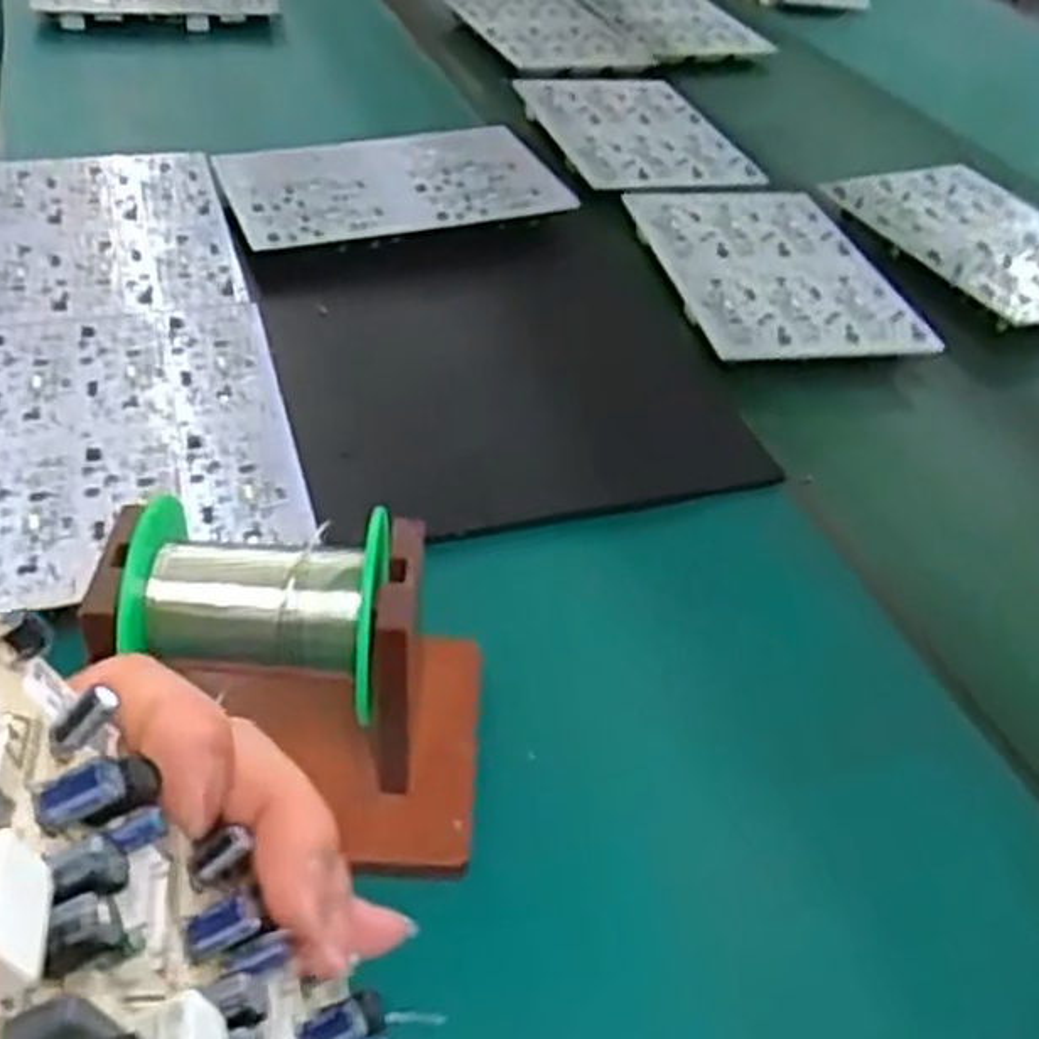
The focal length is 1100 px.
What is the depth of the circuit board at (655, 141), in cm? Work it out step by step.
Opposite edges: (512, 82), (767, 183)
True span ≈ 21.0 cm
Span in the image = √((767 − 512)² + (183 − 82)²) = 274 px
Distance from the camera = focal length × true span / span in the image = 1100 × 21.0 / 274 = 84.3 cm
